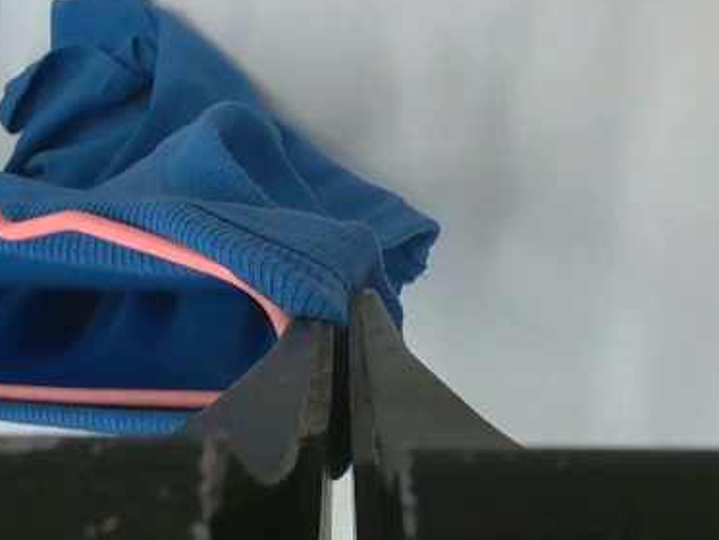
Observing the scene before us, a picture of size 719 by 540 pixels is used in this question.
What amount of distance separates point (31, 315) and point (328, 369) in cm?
13.9

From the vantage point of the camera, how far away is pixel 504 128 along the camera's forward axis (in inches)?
14.22

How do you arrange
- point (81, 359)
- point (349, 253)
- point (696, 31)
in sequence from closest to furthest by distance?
point (349, 253) → point (81, 359) → point (696, 31)

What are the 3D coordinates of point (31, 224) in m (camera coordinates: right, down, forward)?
(-0.069, -0.010, 0.158)

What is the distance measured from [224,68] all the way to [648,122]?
0.231 m

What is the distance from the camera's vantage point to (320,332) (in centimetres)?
11.2

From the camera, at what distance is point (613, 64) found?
340 mm

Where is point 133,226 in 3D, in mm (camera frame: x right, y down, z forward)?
(-46, -9, 152)

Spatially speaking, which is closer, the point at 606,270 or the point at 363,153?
the point at 606,270

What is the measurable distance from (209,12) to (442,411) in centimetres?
41.0

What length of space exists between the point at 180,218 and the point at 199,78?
11.16 inches

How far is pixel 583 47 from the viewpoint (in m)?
0.346

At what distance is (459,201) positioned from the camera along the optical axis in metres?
0.370

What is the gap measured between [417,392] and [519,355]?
273 mm

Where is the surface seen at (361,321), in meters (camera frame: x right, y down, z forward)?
(0.000, 0.008, 0.116)

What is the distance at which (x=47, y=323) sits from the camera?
8.20 inches

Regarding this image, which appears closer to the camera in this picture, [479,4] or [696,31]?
[696,31]

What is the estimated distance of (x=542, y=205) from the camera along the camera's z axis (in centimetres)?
35.2

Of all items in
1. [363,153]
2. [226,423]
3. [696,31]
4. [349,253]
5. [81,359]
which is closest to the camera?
[226,423]

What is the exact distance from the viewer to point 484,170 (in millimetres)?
365

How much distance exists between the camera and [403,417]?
8.2 centimetres

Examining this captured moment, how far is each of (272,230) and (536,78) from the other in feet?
0.810

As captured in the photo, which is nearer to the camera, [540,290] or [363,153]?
[540,290]
